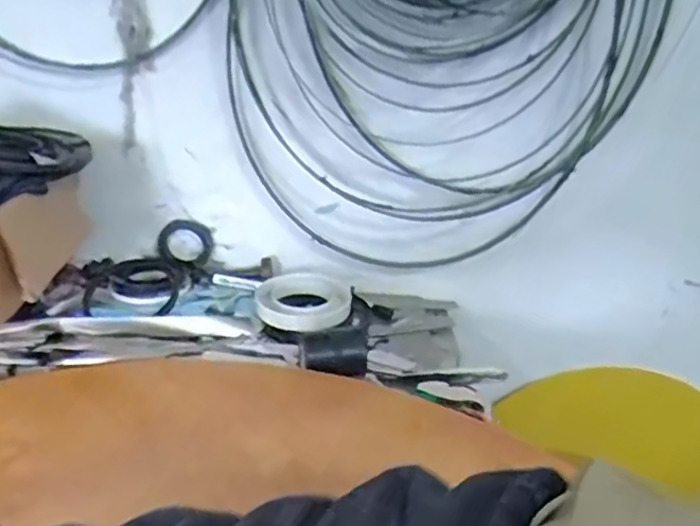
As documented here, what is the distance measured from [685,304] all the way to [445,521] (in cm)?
110.0

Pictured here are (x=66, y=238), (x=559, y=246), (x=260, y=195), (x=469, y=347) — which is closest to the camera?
(x=66, y=238)

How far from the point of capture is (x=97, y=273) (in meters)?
0.999

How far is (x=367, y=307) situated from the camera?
3.231 ft

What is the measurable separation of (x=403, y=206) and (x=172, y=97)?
1.282 feet

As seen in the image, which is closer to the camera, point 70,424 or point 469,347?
point 70,424

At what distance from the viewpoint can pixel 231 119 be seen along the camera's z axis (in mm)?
934

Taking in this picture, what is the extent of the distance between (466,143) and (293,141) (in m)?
0.340

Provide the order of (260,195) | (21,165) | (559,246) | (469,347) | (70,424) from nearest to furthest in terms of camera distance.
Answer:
(70,424)
(21,165)
(260,195)
(559,246)
(469,347)

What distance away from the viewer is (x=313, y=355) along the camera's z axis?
808mm

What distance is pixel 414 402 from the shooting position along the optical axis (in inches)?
28.12

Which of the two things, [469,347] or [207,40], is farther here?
[469,347]

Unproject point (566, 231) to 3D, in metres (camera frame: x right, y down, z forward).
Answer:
(0.401, -0.058, 1.199)

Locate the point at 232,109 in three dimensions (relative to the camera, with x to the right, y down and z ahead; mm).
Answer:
(-167, -219, 928)

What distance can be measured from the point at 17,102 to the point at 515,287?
92.8cm

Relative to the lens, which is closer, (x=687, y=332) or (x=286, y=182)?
(x=286, y=182)

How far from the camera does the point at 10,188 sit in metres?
0.745

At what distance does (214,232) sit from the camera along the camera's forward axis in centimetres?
104.0

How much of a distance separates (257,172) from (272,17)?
232 mm

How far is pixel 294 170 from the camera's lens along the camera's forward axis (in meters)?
0.972

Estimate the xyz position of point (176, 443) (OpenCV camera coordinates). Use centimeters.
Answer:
(-16.8, 17.5, 62.9)

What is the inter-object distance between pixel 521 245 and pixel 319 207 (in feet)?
1.363

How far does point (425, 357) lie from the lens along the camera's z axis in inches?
37.12
